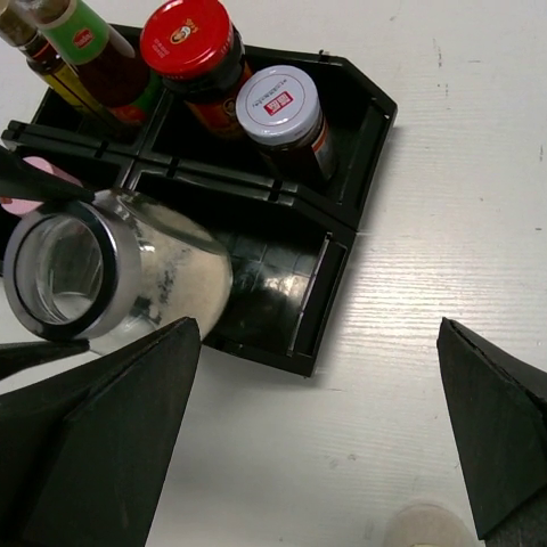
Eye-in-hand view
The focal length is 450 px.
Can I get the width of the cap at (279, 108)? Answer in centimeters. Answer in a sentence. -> The width across the cap at (279, 108) works out to 6.0 cm.
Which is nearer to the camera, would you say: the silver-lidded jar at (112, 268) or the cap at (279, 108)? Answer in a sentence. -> Checking the silver-lidded jar at (112, 268) against the cap at (279, 108), the one with less depth is the silver-lidded jar.
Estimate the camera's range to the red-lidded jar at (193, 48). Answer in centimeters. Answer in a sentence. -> The depth of the red-lidded jar at (193, 48) is 29.9 cm.
